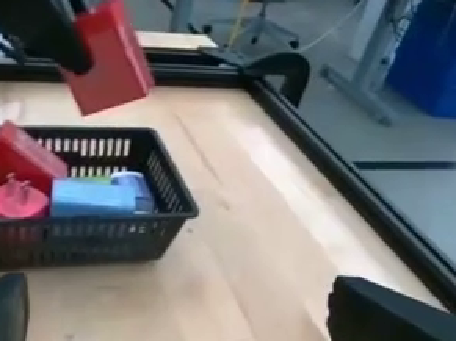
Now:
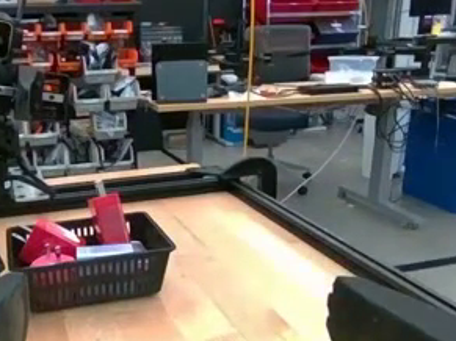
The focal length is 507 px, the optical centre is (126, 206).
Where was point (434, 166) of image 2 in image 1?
[427, 62]
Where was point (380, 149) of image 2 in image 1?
[381, 32]
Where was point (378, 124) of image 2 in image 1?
[390, 4]
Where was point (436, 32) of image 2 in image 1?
out of view
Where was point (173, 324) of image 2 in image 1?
[175, 321]
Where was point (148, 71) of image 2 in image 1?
out of view
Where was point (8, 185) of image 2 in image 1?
out of view
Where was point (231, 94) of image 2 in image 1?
out of view
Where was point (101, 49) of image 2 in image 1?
out of view
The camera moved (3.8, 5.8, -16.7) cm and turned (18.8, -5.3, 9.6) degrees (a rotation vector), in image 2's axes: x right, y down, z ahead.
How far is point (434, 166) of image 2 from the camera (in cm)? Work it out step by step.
In image 1: (427, 62)
Lens distortion: small
With the camera's turn undone = (427, 62) rotated by (-18.8, 5.3, -9.6) degrees = (460, 176)
Shift in x = 460 - 434 = 26 px
Pixels from centre = 460 - 126 = 334 px
Depth = (focal length * move right - pixels from centre * move ahead) / shift = (507 * 3.8 - 334 * (-16.7)) / 26 = (1926.6 - (-5577.8)) / 26 = 7504.4 / 26 = 288.6 cm
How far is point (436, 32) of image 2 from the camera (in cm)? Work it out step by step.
In image 1: out of view, so can't triangulate
Estimated depth ~ 478.4 cm
